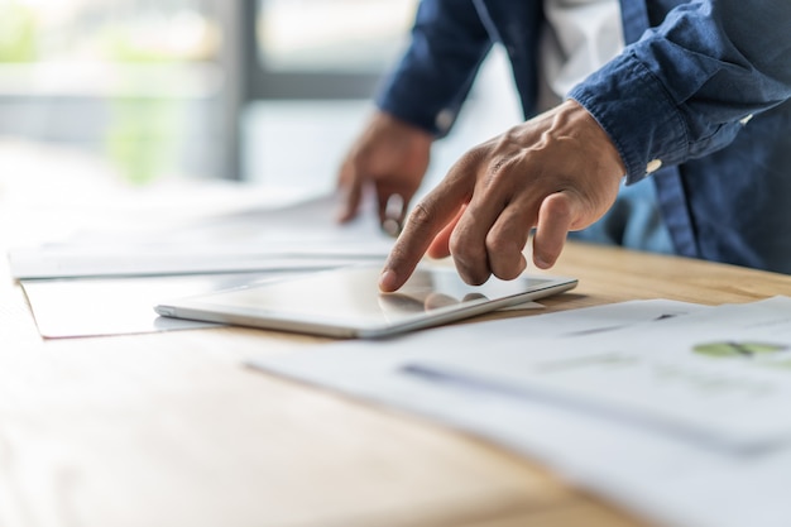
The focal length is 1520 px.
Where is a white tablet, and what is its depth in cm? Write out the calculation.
Position in the image: (360, 302)
Endpoints: (156, 310), (573, 287)
Span in the image = sqrt((573 - 156)^2 + (310 - 287)^2) = 418 px
True span ≈ 24.7 cm
Distance = focal length * true span / span in the image = 1520 * 24.7 / 418 = 89.8 cm
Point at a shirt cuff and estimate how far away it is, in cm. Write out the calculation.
Position in the image: (636, 115)
Endpoints: (600, 68), (670, 164)
Span in the image = sqrt((670 - 600)^2 + (164 - 68)^2) = 119 px
True span ≈ 7.7 cm
Distance = focal length * true span / span in the image = 1520 * 7.7 / 119 = 98.4 cm
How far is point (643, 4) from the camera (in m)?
1.206
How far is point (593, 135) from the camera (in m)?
0.965
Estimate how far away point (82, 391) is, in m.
0.751
